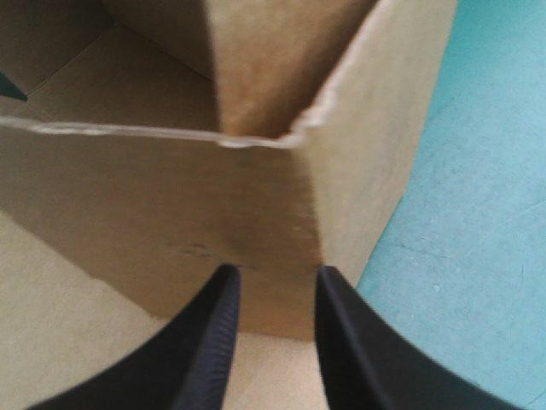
Give me the range from the camera to point (x=221, y=161). Measure in mm. Around 92 millimetres.
If I'm looking through this camera, how far away is point (x=174, y=220) in mm? Around 124 millimetres.
For point (x=538, y=326) and point (x=521, y=175), whose distance to the camera is larger? Point (x=521, y=175).
Find the distance between point (x=425, y=351) and the camera. Measure in mm. Around 224 millimetres.
